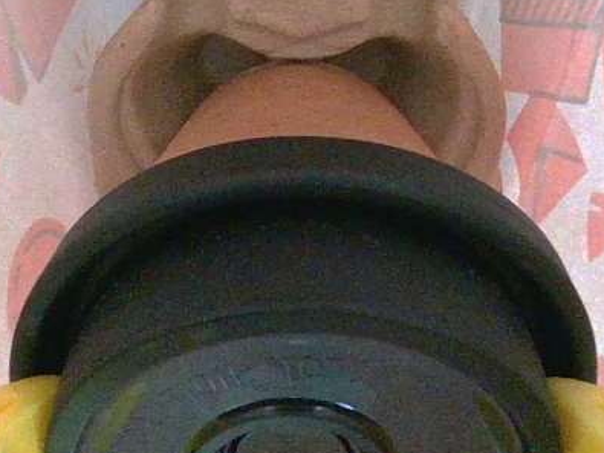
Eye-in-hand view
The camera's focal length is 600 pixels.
(1) Depth of pixel (474, 413) from the viewer in centimeters? Leave out the unit.
Solution: 7.4
(2) what is distance of pixel (470, 444) to the camera
Use centimeters. Leave out the unit.
Solution: 7.6
(3) Any idea how far pixel (139, 202) is from pixel (184, 354) in centimeters? Leave out the unit.
Solution: 2.1
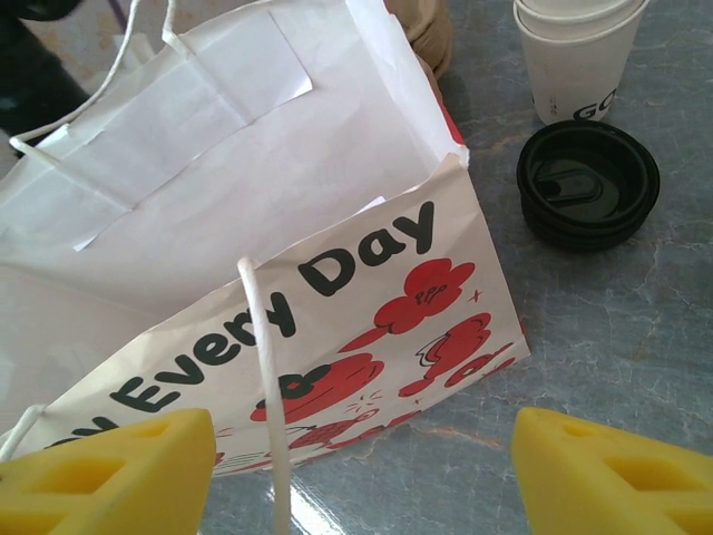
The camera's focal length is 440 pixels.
(4) Depth of pixel (579, 349) from the viewer in centimeters? Leave out the unit.
Solution: 31.4
(5) what is distance of pixel (296, 69) to the camera
Use centimeters. Leave out the unit.
Solution: 18.8
(6) Any idea how far pixel (296, 69) is from pixel (489, 128) in centimeters? Leave out the unit.
Solution: 27.6
